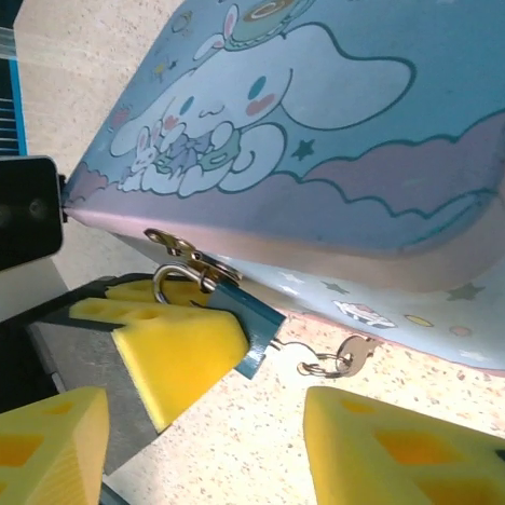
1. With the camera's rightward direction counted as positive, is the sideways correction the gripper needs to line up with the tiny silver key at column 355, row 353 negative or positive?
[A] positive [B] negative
[A]
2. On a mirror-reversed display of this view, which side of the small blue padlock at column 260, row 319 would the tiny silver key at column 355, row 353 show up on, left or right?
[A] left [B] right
[A]
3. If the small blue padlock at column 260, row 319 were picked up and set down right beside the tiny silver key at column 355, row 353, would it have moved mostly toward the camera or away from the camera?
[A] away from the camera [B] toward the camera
[A]
